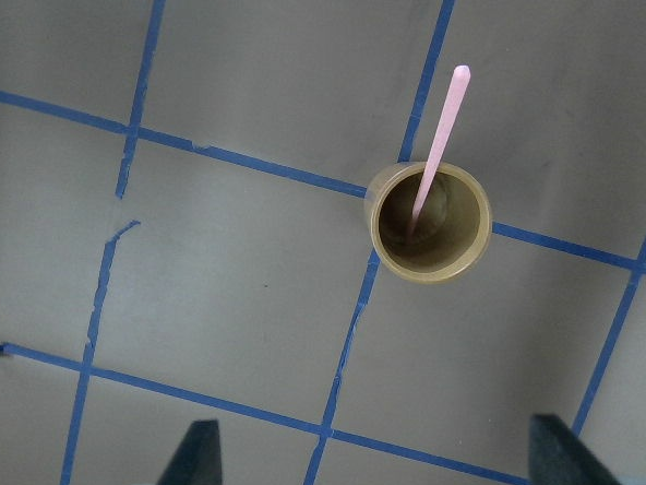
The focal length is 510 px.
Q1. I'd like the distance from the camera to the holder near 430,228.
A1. 44.9 cm

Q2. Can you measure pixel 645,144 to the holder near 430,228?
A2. 20.3 cm

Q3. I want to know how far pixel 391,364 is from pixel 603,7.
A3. 36.7 cm

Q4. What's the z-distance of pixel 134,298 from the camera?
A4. 49.2 cm

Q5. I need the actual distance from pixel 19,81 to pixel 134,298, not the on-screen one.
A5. 22.3 cm

